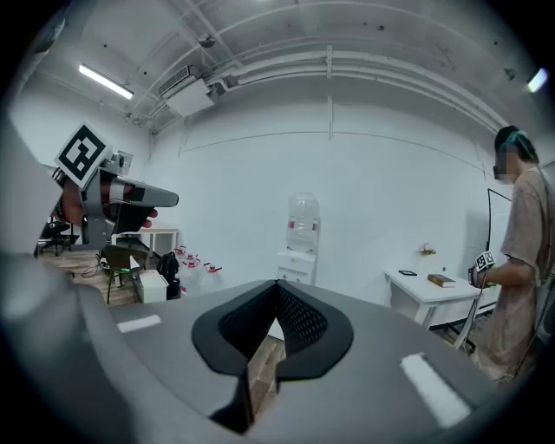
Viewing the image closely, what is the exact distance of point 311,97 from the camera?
130.8cm

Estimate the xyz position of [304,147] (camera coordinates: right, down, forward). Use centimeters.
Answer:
(27.6, -74.1, 128.9)

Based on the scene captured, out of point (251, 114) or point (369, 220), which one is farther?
point (251, 114)

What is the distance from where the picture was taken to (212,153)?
169.4 cm

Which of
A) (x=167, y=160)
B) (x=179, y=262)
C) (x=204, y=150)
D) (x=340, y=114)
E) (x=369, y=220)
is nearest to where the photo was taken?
(x=369, y=220)

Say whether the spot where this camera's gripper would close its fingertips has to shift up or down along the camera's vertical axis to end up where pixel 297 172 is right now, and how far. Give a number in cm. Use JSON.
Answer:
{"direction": "up", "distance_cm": 51.7}

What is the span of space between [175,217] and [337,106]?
111.23 inches

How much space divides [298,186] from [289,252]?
648 millimetres

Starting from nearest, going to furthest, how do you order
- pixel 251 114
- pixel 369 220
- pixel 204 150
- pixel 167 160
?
pixel 369 220, pixel 251 114, pixel 204 150, pixel 167 160

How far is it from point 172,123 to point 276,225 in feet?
11.888

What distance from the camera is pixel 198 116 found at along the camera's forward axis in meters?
1.978

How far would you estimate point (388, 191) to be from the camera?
1.013 m

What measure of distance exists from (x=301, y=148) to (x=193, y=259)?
1.770 metres

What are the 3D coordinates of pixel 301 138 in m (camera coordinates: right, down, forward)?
(0.248, -0.872, 1.308)

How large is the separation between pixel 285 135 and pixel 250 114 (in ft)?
2.401

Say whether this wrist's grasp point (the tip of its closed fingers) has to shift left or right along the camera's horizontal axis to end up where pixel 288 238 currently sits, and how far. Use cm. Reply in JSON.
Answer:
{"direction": "right", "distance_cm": 8.4}

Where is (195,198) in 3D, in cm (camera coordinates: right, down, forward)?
(-121.6, -28.1, 171.9)

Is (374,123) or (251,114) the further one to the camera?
(251,114)

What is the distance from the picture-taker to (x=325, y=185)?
1.203 meters

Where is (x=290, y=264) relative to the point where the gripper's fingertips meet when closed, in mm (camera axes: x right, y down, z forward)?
(92, 309, 855)

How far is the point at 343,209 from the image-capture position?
113.8 cm

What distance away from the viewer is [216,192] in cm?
159.6

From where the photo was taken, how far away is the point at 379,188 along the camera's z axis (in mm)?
1043

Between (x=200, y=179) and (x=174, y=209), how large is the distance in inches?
29.87

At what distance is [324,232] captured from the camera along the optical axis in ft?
3.854

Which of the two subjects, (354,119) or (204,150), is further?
(204,150)

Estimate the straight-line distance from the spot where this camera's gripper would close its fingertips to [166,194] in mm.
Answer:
199
